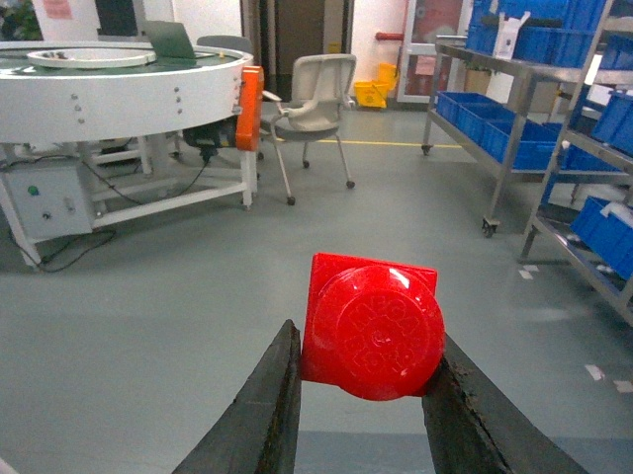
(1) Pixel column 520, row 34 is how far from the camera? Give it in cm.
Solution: Around 231.1 cm.
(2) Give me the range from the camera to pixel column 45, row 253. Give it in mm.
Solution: Around 1979 mm.
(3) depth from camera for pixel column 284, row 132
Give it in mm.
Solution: Around 2424 mm.
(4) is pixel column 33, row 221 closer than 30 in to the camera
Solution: No.
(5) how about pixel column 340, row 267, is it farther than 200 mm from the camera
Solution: No.
